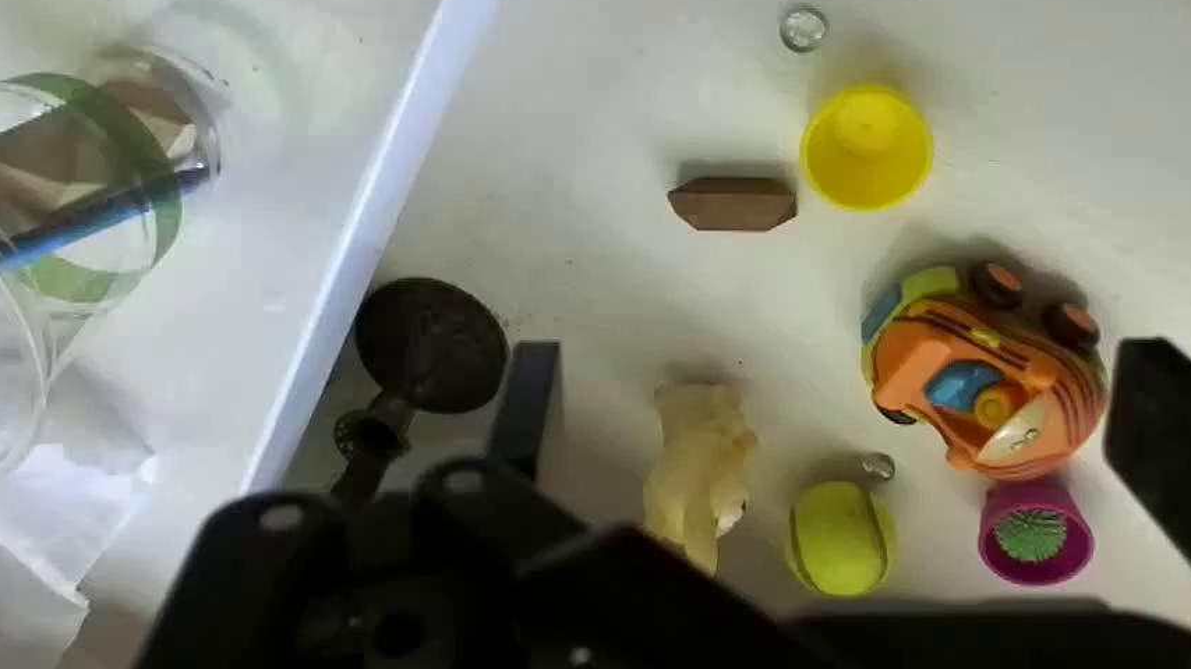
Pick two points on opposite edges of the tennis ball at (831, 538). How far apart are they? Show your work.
True span: about 5.8 cm
Endpoints: (788, 538), (894, 538)
Span in pixels = 894 - 788 = 106 px
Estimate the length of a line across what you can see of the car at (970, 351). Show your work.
True span: about 11.4 cm
Endpoints: (888, 290), (1087, 438)
Span in pixels = sqrt((1087 - 888)^2 + (438 - 290)^2) = 248 px
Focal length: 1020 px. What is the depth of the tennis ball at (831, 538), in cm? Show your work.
Depth = focal length * true span / span in pixels = 1020 * 5.8 / 106 = 55.8 cm
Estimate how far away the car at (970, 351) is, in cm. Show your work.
Depth = focal length * true span / span in pixels = 1020 * 11.4 / 248 = 46.9 cm
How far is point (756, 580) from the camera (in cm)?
65.4
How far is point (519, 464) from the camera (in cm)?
12.6
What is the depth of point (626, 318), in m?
0.576
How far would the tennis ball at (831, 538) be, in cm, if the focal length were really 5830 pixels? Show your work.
Depth = focal length * true span / span in pixels = 5830 * 5.8 / 106 = 319.0 cm
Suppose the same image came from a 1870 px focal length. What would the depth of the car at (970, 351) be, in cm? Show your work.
Depth = focal length * true span / span in pixels = 1870 * 11.4 / 248 = 86.0 cm
